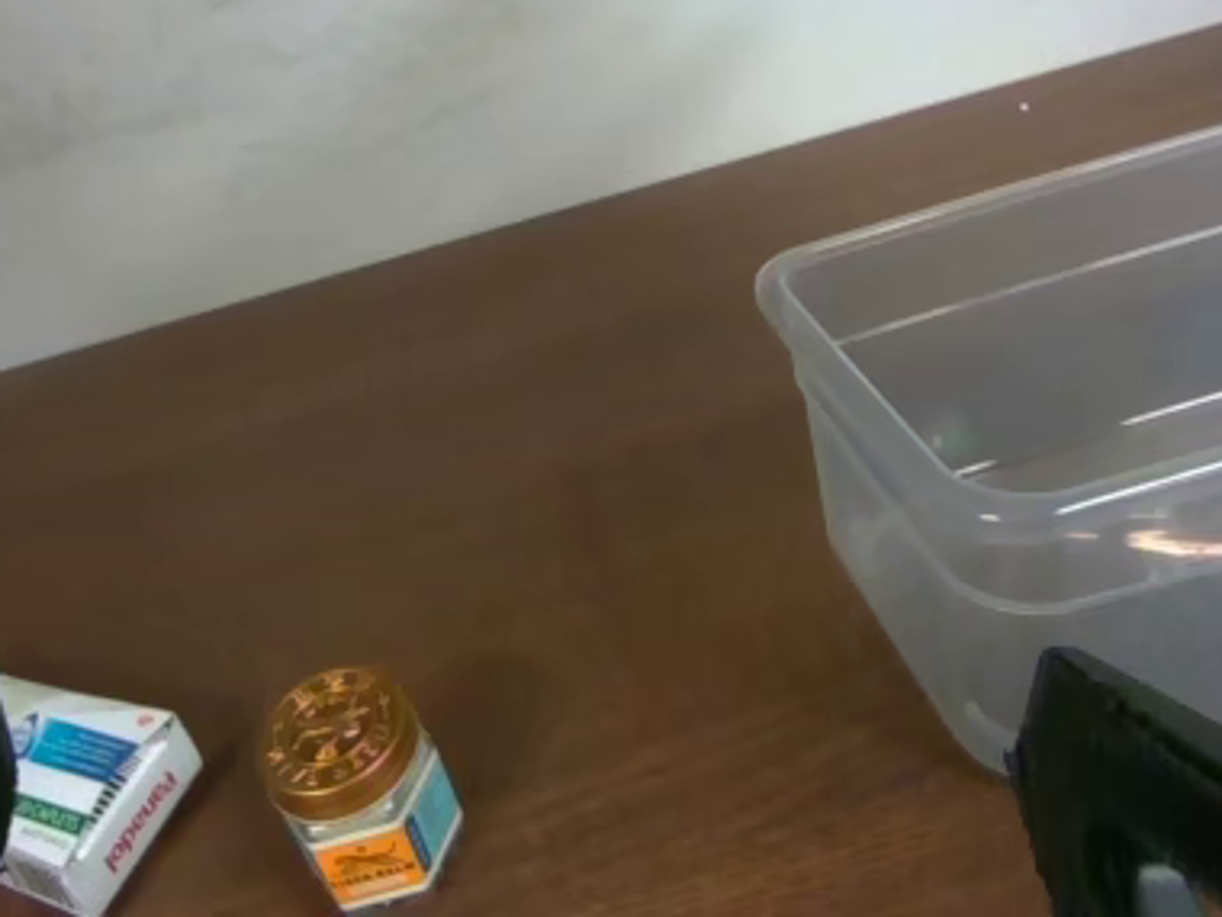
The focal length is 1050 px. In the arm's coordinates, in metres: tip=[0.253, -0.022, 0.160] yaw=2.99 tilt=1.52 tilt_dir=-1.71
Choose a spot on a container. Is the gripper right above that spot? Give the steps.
Container: pixel (1175, 416)
Spot straight below the gripper: below the image
Error right in the image ≈ 0.192 m
Error up in the image ≈ 0.230 m
Image right, in the arm's axes = (cos(yaw), sin(yaw)) = (cos(2.99), sin(2.99)) = (-0.989, 0.151)
Image up, in the arm's axes = (-sin(yaw), cos(yaw)) = (-0.151, -0.989)
Move = error right * image right + error up * image up = 0.192 * (-0.989, 0.151) + 0.230 * (-0.151, -0.989) = (-0.225, -0.198) m
Goal = tip + move = (0.253, -0.022) + (-0.225, -0.198) = (0.028, -0.220) m
Distance to move = sqrt((-0.225)^2 + (-0.198)^2) = 0.300 m
Lined up (within 0.02 m)? 0.300 >= 0.02, so no
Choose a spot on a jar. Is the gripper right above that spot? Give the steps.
Jar: pixel (352, 760)
Spot straight below the gripper: below the image
Error right in the image ≈ -0.069 m
Error up in the image ≈ 0.104 m
Image right, in the arm's axes = (cos(yaw), sin(yaw)) = (cos(2.99), sin(2.99)) = (-0.989, 0.151)
Image up, in the arm's axes = (-sin(yaw), cos(yaw)) = (-0.151, -0.989)
Move = error right * image right + error up * image up = -0.069 * (-0.989, 0.151) + 0.104 * (-0.151, -0.989) = (0.053, -0.113) m
Goal = tip + move = (0.253, -0.022) + (0.053, -0.113) = (0.306, -0.135) m
Distance to move = sqrt(0.053^2 + (-0.113)^2) = 0.125 m
Lined up (within 0.02 m)? 0.125 >= 0.02, so no
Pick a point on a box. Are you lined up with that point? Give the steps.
Box: pixel (104, 751)
Spot straight below the gripper: below the image
Error right in the image ≈ -0.157 m
Error up in the image ≈ 0.138 m
Image right, in the arm's axes = (cos(yaw), sin(yaw)) = (cos(2.99), sin(2.99)) = (-0.989, 0.151)
Image up, in the arm's axes = (-sin(yaw), cos(yaw)) = (-0.151, -0.989)
Move = error right * image right + error up * image up = -0.157 * (-0.989, 0.151) + 0.138 * (-0.151, -0.989) = (0.134, -0.160) m
Goal = tip + move = (0.253, -0.022) + (0.134, -0.160) = (0.387, -0.182) m
Distance to move = sqrt(0.134^2 + (-0.160)^2) = 0.209 m
Lined up (within 0.02 m)? 0.209 >= 0.02, so no
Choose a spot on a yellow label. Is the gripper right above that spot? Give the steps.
Yellow label: pixel (368, 867)
Spot straight below the gripper: below the image
Error right in the image ≈ -0.074 m
Error up in the image ≈ 0.097 m
Image right, in the arm's axes = (cos(yaw), sin(yaw)) = (cos(2.99), sin(2.99)) = (-0.989, 0.151)
Image up, in the arm's axes = (-sin(yaw), cos(yaw)) = (-0.151, -0.989)
Move = error right * image right + error up * image up = -0.074 * (-0.989, 0.151) + 0.097 * (-0.151, -0.989) = (0.059, -0.107) m
Goal = tip + move = (0.253, -0.022) + (0.059, -0.107) = (0.312, -0.129) m
Distance to move = sqrt(0.059^2 + (-0.107)^2) = 0.122 m
Lined up (within 0.02 m)? 0.122 >= 0.02, so no
